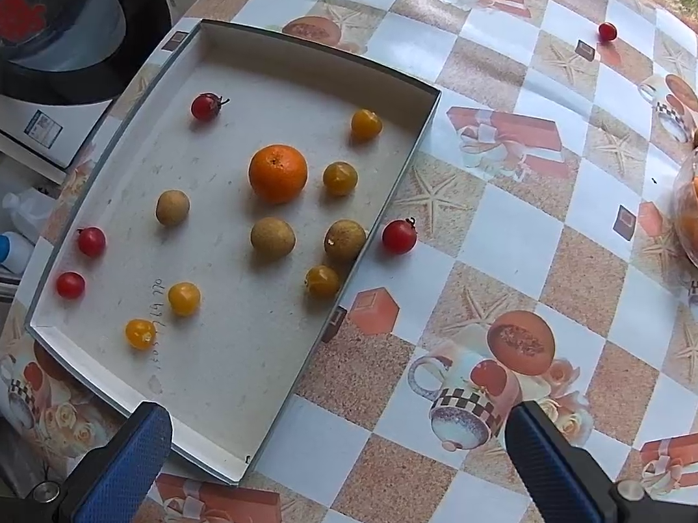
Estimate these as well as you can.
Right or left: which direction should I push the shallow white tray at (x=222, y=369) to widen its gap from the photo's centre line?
Left.
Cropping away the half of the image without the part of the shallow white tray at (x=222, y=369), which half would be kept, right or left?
Left.
